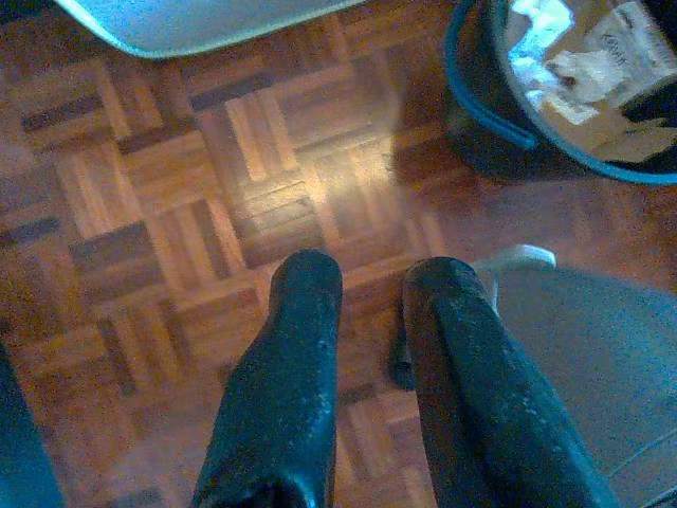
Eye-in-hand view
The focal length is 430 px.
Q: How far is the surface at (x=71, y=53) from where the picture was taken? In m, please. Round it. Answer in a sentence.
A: The estimated depth of the surface at (x=71, y=53) from the camera is 0.59m.
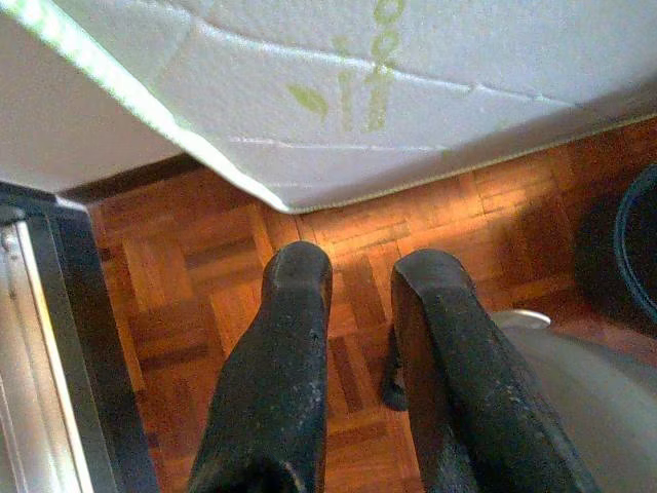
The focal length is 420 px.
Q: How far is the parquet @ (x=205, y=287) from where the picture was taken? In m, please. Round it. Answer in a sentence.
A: The estimated depth of the parquet @ (x=205, y=287) from the camera is 0.69m.
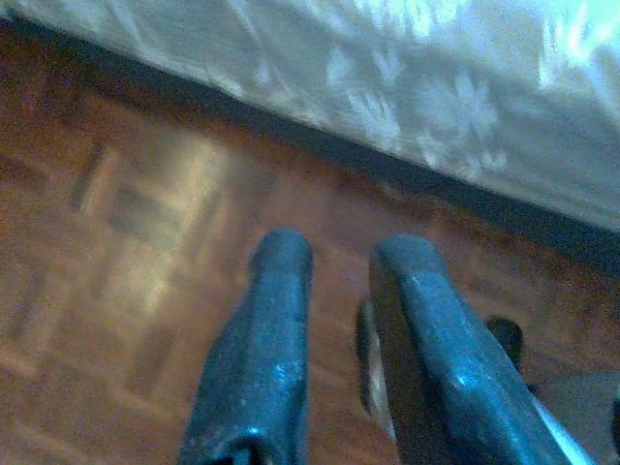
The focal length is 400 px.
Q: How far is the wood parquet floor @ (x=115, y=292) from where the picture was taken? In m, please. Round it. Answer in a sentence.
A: The estimated depth of the wood parquet floor @ (x=115, y=292) from the camera is 0.69m.
